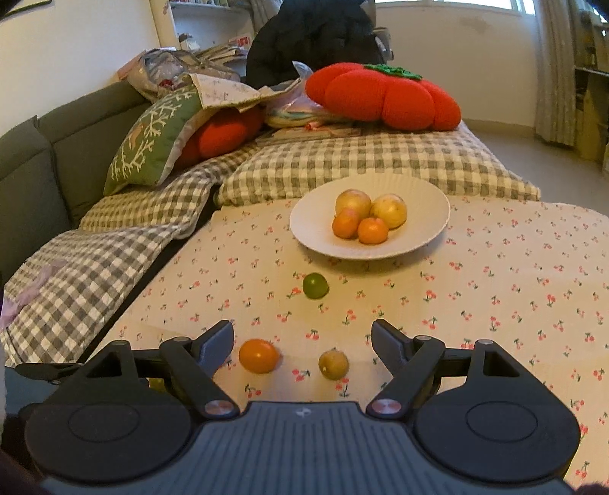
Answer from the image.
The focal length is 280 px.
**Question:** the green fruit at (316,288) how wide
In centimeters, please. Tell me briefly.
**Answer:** 2.8 centimetres wide.

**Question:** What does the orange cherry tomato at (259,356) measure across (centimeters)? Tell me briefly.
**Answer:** 3.7 centimetres or so.

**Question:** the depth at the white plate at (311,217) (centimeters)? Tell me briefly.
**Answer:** About 39.5 centimetres.

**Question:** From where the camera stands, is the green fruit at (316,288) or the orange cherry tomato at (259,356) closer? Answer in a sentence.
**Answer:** The orange cherry tomato is closer to the camera.

